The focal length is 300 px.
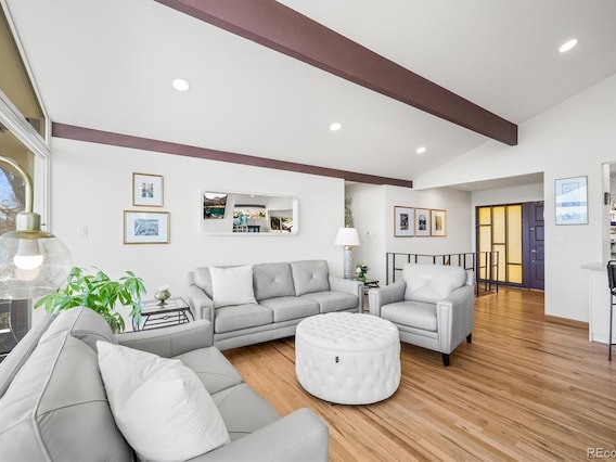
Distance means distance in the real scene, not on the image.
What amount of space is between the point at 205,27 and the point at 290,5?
667mm

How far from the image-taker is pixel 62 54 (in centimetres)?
230

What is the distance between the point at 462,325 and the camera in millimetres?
2960

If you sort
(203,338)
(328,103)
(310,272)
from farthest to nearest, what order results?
(310,272), (328,103), (203,338)

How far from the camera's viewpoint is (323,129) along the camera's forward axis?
3.84 metres

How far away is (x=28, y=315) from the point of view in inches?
104

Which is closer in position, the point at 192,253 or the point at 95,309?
the point at 95,309

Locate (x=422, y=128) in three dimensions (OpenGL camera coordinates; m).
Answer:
(1.61, 1.44, -4.19)

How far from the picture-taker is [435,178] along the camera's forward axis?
5.73 meters

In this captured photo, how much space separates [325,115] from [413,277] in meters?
2.21

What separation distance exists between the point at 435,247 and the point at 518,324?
2655 mm

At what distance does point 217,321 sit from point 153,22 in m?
2.51

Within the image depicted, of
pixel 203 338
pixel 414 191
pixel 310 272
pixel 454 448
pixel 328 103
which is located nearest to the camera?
pixel 454 448

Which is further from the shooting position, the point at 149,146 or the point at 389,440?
the point at 149,146

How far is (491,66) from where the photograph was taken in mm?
3001

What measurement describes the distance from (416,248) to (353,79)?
4.46 m

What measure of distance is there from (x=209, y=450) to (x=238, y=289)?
2.48 meters

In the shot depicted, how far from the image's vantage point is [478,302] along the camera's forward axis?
5221 millimetres

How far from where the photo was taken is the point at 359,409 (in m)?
2.13

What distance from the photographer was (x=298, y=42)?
2.08 meters

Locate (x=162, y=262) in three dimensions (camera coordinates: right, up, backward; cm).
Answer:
(-173, -38, -357)

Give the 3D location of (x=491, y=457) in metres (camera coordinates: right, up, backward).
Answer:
(1.04, -1.27, -1.67)

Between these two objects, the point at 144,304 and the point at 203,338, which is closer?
the point at 203,338
